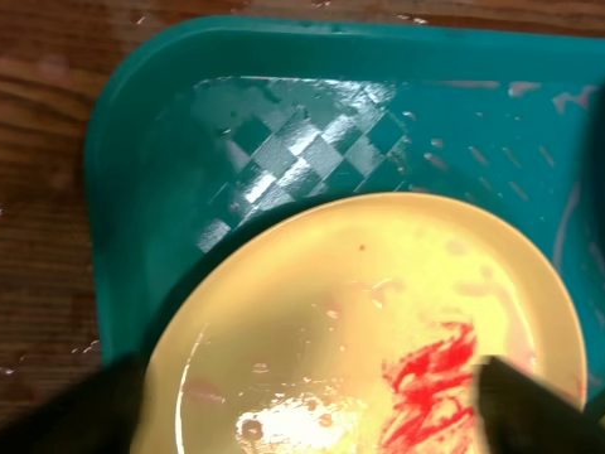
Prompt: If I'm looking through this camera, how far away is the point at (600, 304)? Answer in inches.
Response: Looking through the camera, the point at (600, 304) is about 7.9 inches away.

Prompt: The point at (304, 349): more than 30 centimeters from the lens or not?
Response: No

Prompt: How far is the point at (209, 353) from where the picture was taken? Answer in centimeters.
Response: The camera sees the point at (209, 353) at a depth of 15.8 centimeters.

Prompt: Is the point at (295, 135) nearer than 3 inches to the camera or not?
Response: No

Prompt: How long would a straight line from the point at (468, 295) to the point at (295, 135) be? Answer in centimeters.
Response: The distance separating the point at (468, 295) and the point at (295, 135) is roughly 10.1 centimeters.

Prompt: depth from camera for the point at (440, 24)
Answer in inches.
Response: The range from the camera to the point at (440, 24) is 6.5 inches.

